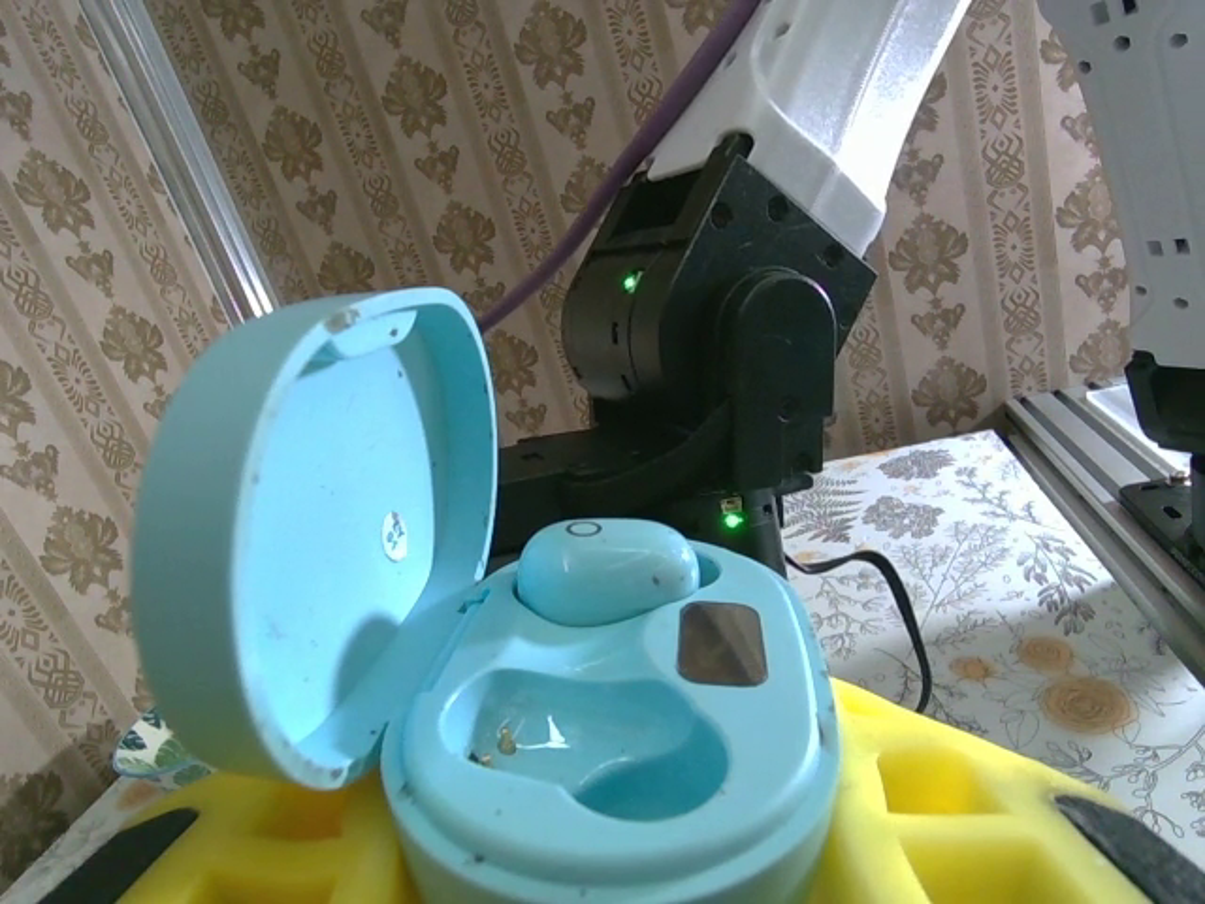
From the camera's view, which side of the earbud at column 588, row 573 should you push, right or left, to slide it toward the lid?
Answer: right
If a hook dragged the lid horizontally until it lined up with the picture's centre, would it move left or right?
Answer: right
